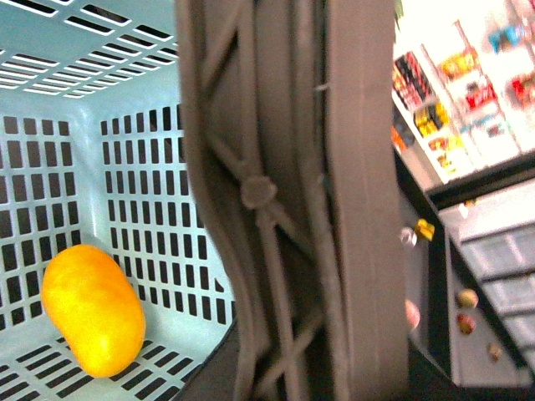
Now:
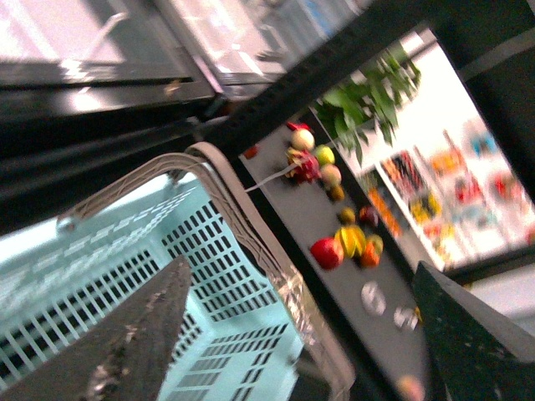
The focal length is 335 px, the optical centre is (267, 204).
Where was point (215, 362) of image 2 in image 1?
hidden
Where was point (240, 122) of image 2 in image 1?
out of view
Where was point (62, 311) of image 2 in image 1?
out of view
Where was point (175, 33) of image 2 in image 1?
out of view
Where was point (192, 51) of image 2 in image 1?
out of view
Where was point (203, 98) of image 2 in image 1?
out of view
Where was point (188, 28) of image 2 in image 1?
out of view
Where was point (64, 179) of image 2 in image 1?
out of view
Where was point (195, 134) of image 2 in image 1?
out of view
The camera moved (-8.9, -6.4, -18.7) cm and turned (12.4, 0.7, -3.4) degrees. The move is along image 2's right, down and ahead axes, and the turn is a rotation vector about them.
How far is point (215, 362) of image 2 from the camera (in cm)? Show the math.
In image 1: hidden, so can't triangulate
Estimated depth ~ 48.9 cm
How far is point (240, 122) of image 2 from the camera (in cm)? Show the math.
In image 1: out of view, so can't triangulate
Estimated depth ~ 69.7 cm
